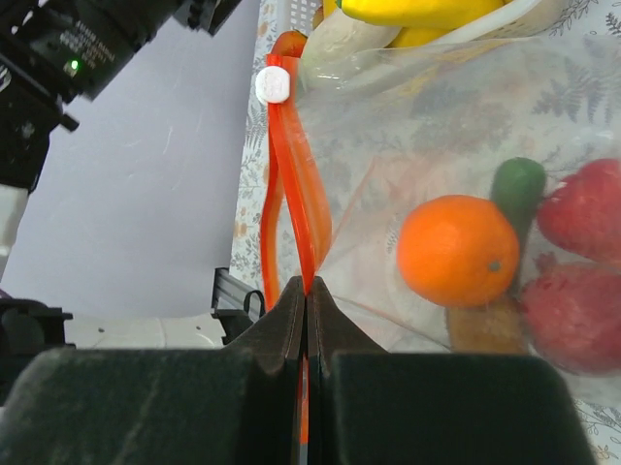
1. What's the distance to the point at (x=172, y=220) from the camera position, in millimeters?
That's 795 mm.
2. Depth to the point at (x=416, y=160), please. [millimeters]
I'd say 405 mm.
3. Check which of the point at (x=332, y=182) and the point at (x=134, y=232) is farther from the camera.
The point at (x=134, y=232) is the more distant one.
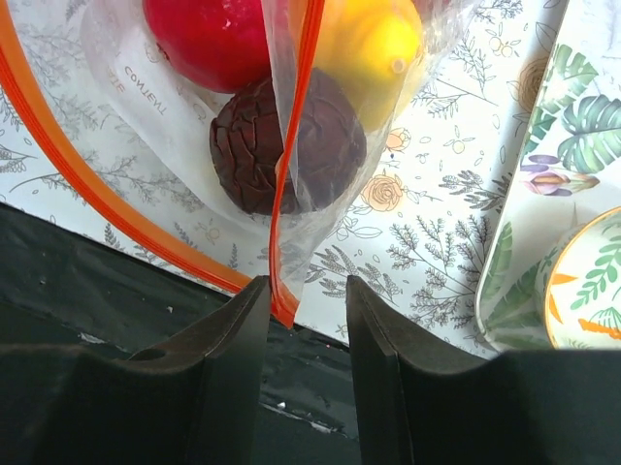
4. What's the distance to the point at (x=179, y=336) from the camera position, in millimeters?
That's 88 mm.
5. Depth to the point at (x=77, y=87), please. [millimeters]
I'd say 254 mm.
6. Check which of the point at (x=295, y=416) and the point at (x=246, y=439) is farther from the camera.
The point at (x=295, y=416) is the more distant one.
